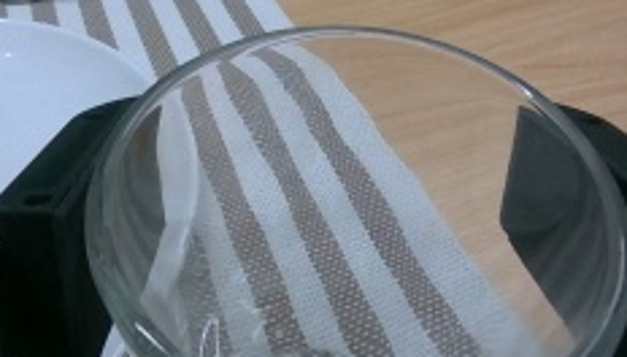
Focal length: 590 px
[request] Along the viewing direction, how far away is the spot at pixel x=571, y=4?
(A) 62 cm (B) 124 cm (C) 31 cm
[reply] (C) 31 cm
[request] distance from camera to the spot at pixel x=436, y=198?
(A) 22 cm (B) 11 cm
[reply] (B) 11 cm
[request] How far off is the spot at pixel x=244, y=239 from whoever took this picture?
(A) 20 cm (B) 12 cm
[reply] (B) 12 cm
